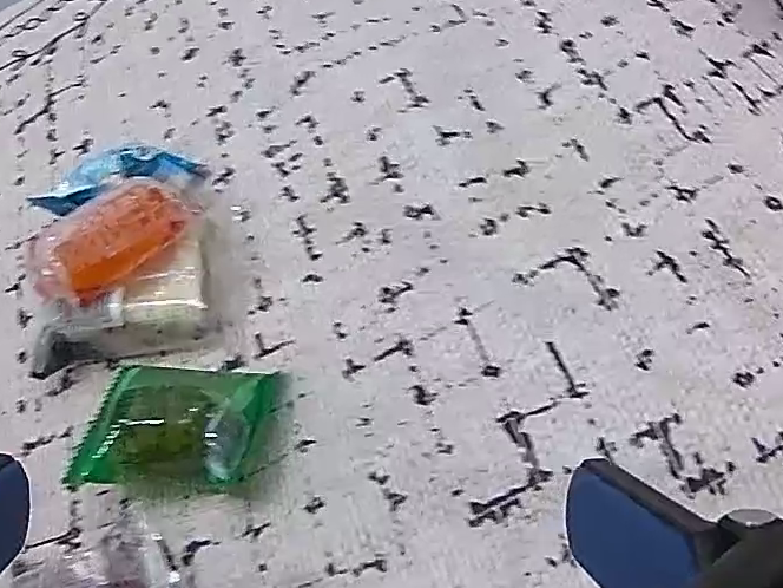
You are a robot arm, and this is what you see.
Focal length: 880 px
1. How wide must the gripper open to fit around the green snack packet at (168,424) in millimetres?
35
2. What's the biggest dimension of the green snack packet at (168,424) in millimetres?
54
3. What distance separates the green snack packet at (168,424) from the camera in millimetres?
252
